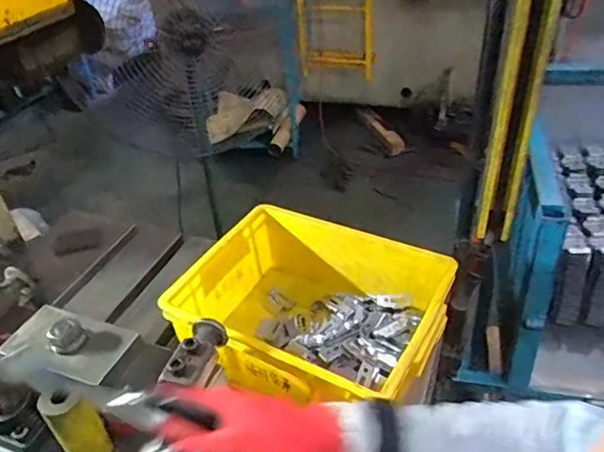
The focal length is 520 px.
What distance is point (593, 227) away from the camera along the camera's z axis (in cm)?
115.3

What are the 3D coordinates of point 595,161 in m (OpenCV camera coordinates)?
(0.774, -0.171, 1.378)

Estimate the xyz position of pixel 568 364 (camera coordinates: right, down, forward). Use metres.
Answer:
(0.540, 0.281, 1.059)

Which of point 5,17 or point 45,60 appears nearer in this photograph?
point 5,17

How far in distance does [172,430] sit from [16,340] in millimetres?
361

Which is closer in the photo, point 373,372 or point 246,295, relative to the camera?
point 373,372

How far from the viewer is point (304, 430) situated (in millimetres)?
391

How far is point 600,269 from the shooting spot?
3.525ft

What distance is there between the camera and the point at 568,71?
128.0cm

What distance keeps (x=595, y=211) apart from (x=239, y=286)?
2.865 ft

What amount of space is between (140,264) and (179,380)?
0.489 metres

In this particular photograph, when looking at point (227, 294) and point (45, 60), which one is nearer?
point (45, 60)

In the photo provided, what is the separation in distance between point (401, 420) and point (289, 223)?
505 millimetres

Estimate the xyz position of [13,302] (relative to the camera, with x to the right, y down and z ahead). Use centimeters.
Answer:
(-39.7, 10.5, 71.8)

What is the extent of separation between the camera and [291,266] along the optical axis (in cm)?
91.0

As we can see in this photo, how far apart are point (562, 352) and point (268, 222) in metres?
0.681

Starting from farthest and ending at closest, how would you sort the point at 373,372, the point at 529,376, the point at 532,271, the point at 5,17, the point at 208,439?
the point at 529,376 → the point at 532,271 → the point at 373,372 → the point at 208,439 → the point at 5,17

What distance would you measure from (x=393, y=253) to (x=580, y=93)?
32.69 inches

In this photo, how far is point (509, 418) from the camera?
397mm

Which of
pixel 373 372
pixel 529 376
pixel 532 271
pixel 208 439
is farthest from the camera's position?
pixel 529 376

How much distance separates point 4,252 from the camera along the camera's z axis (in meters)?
0.917

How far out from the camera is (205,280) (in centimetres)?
77.5

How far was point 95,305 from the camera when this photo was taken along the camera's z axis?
91.0 cm
